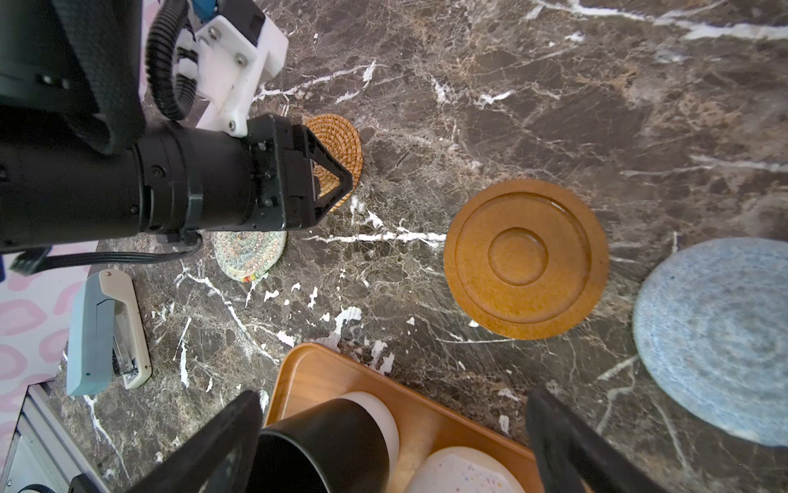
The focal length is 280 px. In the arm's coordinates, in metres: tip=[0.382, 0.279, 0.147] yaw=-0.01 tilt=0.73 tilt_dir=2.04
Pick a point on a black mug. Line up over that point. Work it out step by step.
Black mug: at (324, 444)
Spot straight below the gripper: (457, 346)
Gap right in the image ≈ -0.061 m
Gap up in the image ≈ -0.042 m
Image right, in the arm's axes = (cos(yaw), sin(yaw)) = (cos(-0.01), sin(-0.01)) = (1.000, -0.010)
Image up, in the arm's axes = (-sin(yaw), cos(yaw)) = (0.010, 1.000)
Move = gap right · image right + gap up · image up = -0.061 · (1.000, -0.010) + (-0.042) · (0.010, 1.000) = (-0.061, -0.041) m
Goal = tip + move = (0.382, 0.279) + (-0.061, -0.041) = (0.321, 0.238) m
Length of the move = √((-0.061)² + (-0.041)²) = 0.073 m
Lined up to begin with (within 0.02 m)? 0.073 ≥ 0.02, so no
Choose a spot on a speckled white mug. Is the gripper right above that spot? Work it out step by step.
Speckled white mug: at (465, 471)
Spot straight below the gripper: (457, 346)
Gap right in the image ≈ 0.010 m
Gap up in the image ≈ -0.060 m
Image right, in the arm's axes = (cos(yaw), sin(yaw)) = (cos(-0.01), sin(-0.01)) = (1.000, -0.010)
Image up, in the arm's axes = (-sin(yaw), cos(yaw)) = (0.010, 1.000)
Move = gap right · image right + gap up · image up = 0.010 · (1.000, -0.010) + (-0.060) · (0.010, 1.000) = (0.009, -0.060) m
Goal = tip + move = (0.382, 0.279) + (0.009, -0.060) = (0.391, 0.219) m
Length of the move = √(0.009² + (-0.060)²) = 0.061 m
Lined up (within 0.02 m)? 0.061 ≥ 0.02, so no
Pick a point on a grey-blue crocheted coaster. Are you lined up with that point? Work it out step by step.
Grey-blue crocheted coaster: at (715, 337)
Spot straight below the gripper: (457, 346)
Gap right in the image ≈ 0.150 m
Gap up in the image ≈ 0.014 m
Image right, in the arm's axes = (cos(yaw), sin(yaw)) = (cos(-0.01), sin(-0.01)) = (1.000, -0.010)
Image up, in the arm's axes = (-sin(yaw), cos(yaw)) = (0.010, 1.000)
Move = gap right · image right + gap up · image up = 0.150 · (1.000, -0.010) + 0.014 · (0.010, 1.000) = (0.150, 0.013) m
Goal = tip + move = (0.382, 0.279) + (0.150, 0.013) = (0.532, 0.292) m
Length of the move = √(0.150² + 0.013²) = 0.151 m
Lined up (within 0.02 m)? 0.151 ≥ 0.02, so no
